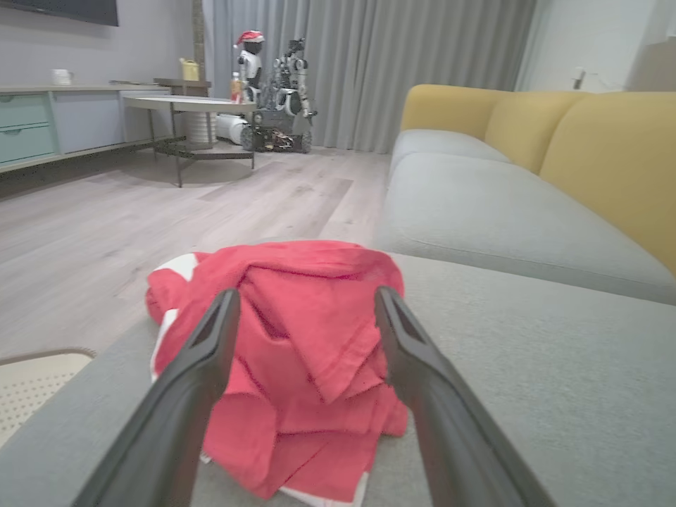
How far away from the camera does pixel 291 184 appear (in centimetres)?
222.6

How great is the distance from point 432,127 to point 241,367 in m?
2.872

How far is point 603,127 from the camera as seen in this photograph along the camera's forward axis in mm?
1135

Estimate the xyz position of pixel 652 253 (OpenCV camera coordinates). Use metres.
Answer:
(0.705, 0.000, 0.811)

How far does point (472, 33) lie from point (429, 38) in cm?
36.2

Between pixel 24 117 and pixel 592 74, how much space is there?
2874mm

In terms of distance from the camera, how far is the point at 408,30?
3.285m

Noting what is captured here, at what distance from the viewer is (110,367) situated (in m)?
0.278

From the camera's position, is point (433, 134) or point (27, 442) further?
point (433, 134)

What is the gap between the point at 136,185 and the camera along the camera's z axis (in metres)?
1.883

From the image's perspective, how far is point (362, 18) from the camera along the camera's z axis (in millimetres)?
3299

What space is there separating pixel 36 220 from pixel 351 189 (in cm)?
168.7

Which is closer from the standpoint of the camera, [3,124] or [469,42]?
[3,124]

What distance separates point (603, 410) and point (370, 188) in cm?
213.2

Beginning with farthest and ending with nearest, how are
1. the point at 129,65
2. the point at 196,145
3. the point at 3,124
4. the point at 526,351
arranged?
the point at 196,145, the point at 129,65, the point at 3,124, the point at 526,351

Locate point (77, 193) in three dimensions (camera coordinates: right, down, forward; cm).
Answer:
(-135.9, -32.0, 167.3)

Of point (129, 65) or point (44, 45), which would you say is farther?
point (129, 65)

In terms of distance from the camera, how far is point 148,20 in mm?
2590

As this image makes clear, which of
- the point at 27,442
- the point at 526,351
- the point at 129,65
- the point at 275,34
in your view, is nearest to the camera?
the point at 27,442

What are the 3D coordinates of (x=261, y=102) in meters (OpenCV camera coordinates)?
(-0.756, -1.495, 3.398)

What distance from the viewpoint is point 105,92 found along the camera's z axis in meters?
1.931

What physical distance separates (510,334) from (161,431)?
35.9 centimetres

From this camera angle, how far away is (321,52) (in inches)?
135.94
